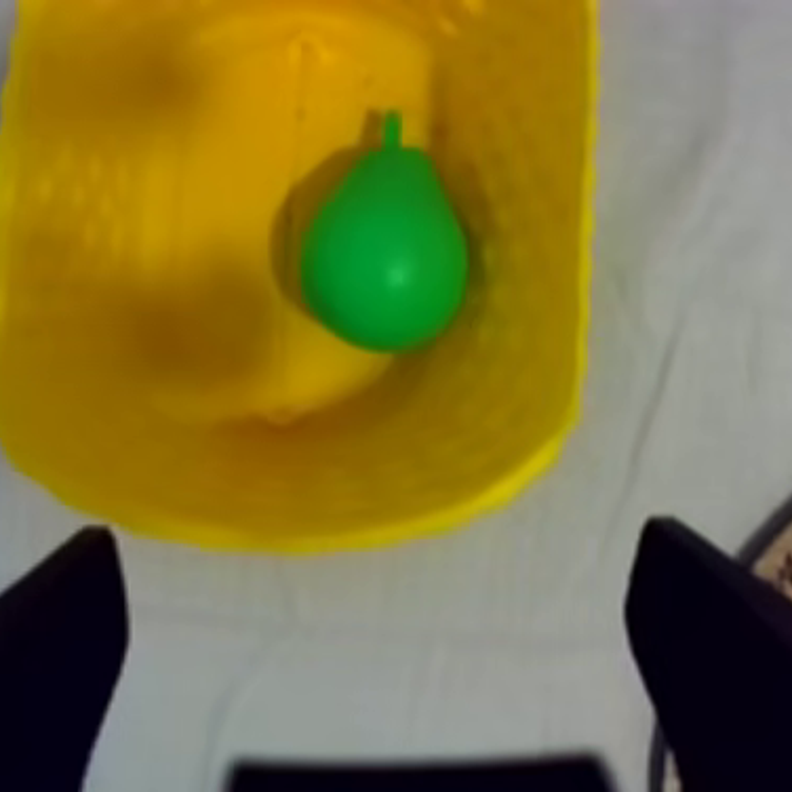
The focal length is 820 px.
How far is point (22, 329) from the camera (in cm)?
24.1
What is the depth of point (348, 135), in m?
0.338
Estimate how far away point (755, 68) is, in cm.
36.1
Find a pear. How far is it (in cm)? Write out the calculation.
Location: (382, 249)
Edges: (336, 334), (442, 182)
Size in pixels = √((442 - 336)² + (334 - 182)²) = 185 px
Actual size ≈ 7.1 cm
Distance = focal length × actual size / size in pixels = 820 × 7.1 / 185 = 31.5 cm
